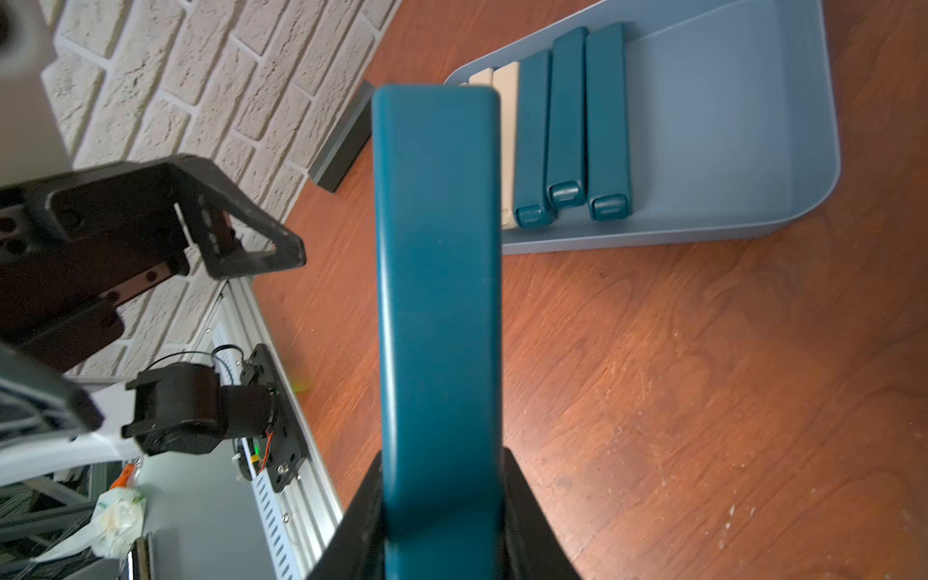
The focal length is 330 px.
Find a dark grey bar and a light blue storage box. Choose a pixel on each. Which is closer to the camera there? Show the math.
Dark grey bar: pixel (346, 141), depth ≈ 47.5 cm
Light blue storage box: pixel (728, 126), depth ≈ 22.2 cm
Depths: 22.2 < 47.5
Closer: light blue storage box
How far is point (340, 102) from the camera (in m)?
0.611
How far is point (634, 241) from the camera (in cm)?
22.8
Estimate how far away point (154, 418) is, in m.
0.352
